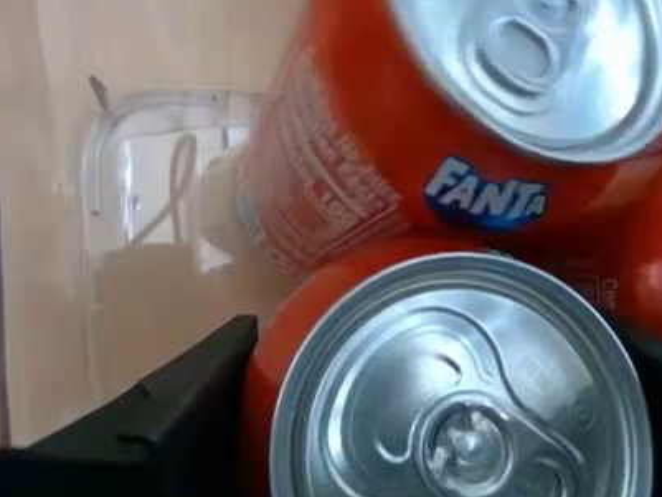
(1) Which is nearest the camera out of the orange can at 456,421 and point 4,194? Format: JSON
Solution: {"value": "orange can at 456,421"}
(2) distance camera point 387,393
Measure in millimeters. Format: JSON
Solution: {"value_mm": 69}
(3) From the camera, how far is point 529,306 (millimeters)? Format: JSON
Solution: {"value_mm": 73}
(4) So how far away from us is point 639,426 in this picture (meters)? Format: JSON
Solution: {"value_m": 0.072}
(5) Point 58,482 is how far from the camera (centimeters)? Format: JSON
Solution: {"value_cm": 4.6}
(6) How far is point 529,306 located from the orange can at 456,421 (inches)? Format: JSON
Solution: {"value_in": 0.7}
